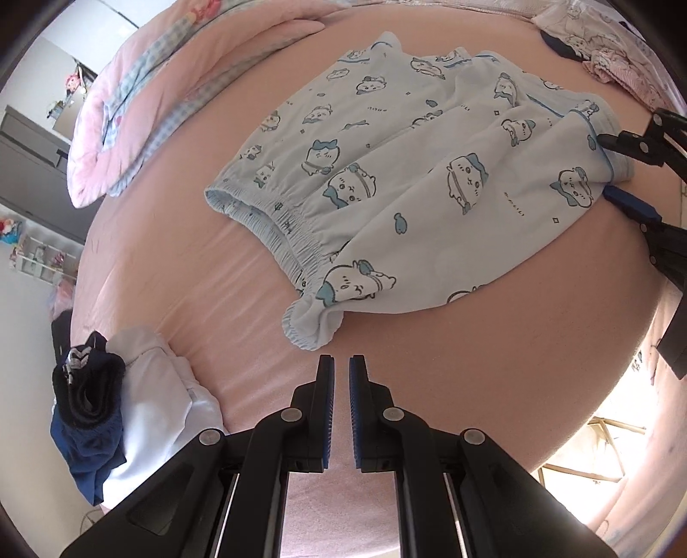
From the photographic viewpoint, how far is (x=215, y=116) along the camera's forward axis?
434mm

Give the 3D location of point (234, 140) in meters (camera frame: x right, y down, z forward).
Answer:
(-0.168, -0.240, 0.341)

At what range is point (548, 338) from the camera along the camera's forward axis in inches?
4.82

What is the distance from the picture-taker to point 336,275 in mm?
150

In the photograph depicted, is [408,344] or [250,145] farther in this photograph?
[250,145]

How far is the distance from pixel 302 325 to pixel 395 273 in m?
0.063

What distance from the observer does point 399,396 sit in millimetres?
151

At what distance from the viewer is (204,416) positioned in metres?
0.180

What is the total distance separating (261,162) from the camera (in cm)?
26.2

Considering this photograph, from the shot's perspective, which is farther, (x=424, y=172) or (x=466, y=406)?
(x=424, y=172)

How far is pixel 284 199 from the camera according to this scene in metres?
0.217

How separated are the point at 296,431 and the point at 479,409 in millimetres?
114

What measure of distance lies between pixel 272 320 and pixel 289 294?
0.082 feet

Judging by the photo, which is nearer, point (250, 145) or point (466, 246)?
point (466, 246)

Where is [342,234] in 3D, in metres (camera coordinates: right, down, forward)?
(0.001, -0.041, 0.180)

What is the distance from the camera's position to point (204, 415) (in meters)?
0.180

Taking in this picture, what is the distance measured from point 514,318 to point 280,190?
0.695 feet
